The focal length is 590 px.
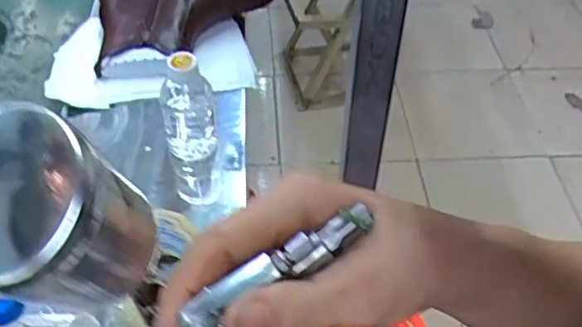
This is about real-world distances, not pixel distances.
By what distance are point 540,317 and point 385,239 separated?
116mm

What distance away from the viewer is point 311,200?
0.820 feet

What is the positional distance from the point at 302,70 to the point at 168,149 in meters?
1.86

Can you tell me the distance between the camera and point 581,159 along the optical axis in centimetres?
183.4

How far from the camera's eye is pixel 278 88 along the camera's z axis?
8.764 feet

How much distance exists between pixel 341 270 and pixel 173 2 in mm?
766

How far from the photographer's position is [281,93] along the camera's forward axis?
2638mm

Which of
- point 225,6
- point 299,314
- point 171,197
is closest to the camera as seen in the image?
point 299,314

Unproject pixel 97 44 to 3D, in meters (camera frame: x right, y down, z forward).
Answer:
(-0.285, -0.175, 0.870)

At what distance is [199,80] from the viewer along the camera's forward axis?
0.70 meters

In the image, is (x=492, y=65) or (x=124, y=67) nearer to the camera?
(x=124, y=67)

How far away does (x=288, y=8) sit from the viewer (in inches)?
106.99

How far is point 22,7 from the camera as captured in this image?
1026 mm

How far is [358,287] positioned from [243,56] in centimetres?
76.6

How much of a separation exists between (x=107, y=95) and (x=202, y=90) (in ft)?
0.59

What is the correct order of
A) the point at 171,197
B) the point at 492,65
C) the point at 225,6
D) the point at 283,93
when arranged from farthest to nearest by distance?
the point at 283,93
the point at 492,65
the point at 225,6
the point at 171,197

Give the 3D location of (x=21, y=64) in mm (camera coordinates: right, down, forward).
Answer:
(-416, -153, 912)

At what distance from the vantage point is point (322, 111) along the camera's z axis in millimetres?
2015

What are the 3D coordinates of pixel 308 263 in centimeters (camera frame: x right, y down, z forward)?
(0.7, 4.0, 23.6)

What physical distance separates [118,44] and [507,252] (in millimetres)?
699

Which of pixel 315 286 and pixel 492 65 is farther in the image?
pixel 492 65

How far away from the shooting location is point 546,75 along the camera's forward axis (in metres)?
2.09
